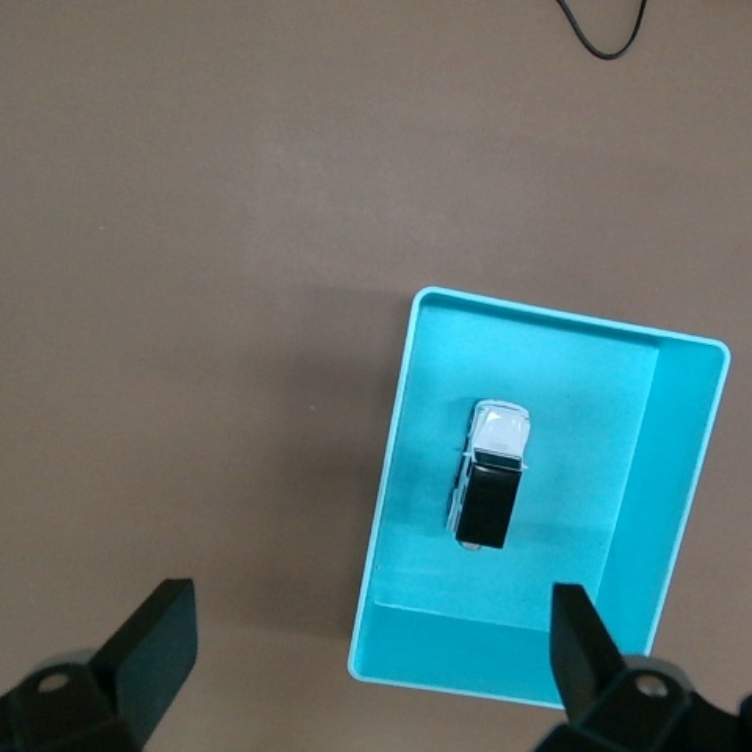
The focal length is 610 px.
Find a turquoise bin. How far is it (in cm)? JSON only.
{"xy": [680, 472], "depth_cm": 48.2}
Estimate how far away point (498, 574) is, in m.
0.586
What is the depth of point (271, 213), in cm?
52.1
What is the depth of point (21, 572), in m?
0.571
